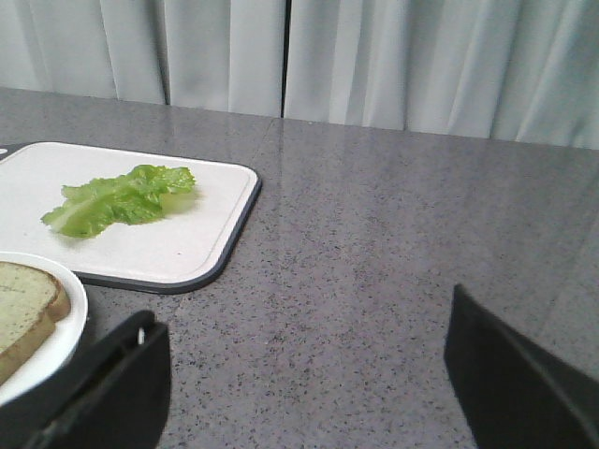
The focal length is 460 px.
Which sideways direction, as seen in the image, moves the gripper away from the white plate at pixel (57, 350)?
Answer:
right
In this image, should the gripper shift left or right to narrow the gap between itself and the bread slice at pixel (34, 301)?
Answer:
left
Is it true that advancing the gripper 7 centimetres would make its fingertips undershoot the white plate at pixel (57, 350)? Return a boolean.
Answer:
true
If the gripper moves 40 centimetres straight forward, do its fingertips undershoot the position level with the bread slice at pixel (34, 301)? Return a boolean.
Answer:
false
